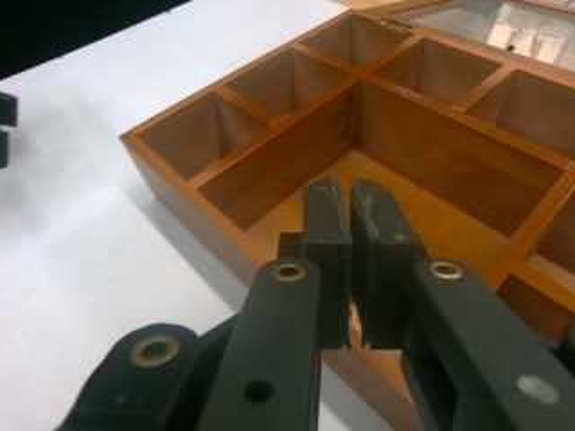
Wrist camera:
Need to know the nearer one: the wooden box @ 437,169 or the spot at pixel 103,45.

the wooden box @ 437,169

Need to know the nearer one: the spot at pixel 22,250 or the spot at pixel 193,221.

the spot at pixel 193,221

Need to know the nearer one: the spot at pixel 112,114 or the spot at pixel 144,277.

the spot at pixel 144,277

Need to know the nearer one: the spot at pixel 257,250 or the spot at pixel 17,268.

the spot at pixel 257,250

Between the spot at pixel 193,221 and the wooden box @ 437,169, what's the distance? A rough figure will do. Spell it out.

one hundred forty millimetres

What distance is there between the spot at pixel 17,268 and the spot at pixel 257,250? A rough figure will do. Spell it out.

one hundred sixty-three millimetres

Roughly how far is the spot at pixel 144,277 from the spot at pixel 22,250 in the actual scene? A rough figure will do. Spell it out.

eighty-five millimetres

